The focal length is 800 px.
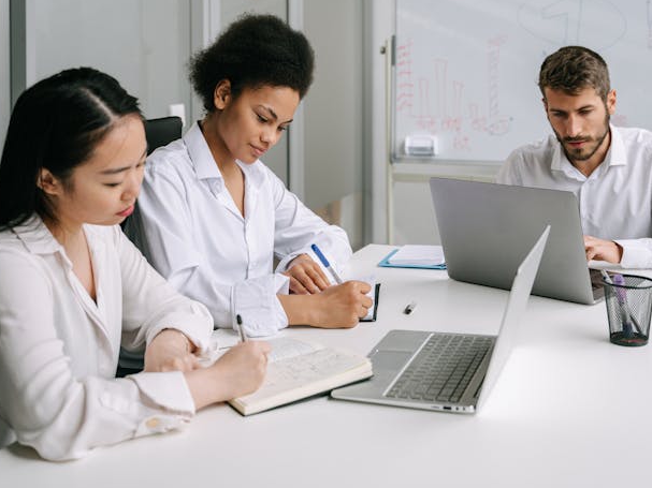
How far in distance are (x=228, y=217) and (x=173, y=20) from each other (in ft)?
4.22

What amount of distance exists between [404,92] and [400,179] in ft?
1.33

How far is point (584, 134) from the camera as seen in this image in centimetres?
218

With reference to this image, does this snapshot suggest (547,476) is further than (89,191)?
No

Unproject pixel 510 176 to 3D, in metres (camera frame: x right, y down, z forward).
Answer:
(0.56, -0.21, 2.45)

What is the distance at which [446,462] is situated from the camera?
930 mm

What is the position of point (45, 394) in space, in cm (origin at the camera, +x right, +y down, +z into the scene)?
(-33, 18, 95)

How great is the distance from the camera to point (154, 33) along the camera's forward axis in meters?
2.68

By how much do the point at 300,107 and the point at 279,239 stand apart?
200cm

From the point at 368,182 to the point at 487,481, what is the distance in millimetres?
3152

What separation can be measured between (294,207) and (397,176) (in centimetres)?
182

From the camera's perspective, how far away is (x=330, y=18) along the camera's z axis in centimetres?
398

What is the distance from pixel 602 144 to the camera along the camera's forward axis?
2.27 m

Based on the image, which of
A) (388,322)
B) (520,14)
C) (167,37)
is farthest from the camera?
(520,14)

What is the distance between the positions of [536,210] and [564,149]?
83 centimetres

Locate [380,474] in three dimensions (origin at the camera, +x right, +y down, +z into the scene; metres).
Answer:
(0.06, 0.26, 0.90)

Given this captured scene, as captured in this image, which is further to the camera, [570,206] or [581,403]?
[570,206]

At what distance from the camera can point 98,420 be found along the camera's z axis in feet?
3.11

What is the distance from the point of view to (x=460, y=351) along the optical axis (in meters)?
1.31

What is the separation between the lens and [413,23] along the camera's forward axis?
11.9ft

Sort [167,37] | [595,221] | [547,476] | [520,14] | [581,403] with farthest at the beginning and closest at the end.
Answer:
[520,14], [167,37], [595,221], [581,403], [547,476]

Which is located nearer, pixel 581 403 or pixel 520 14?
pixel 581 403

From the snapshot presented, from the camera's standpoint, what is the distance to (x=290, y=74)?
5.70 feet
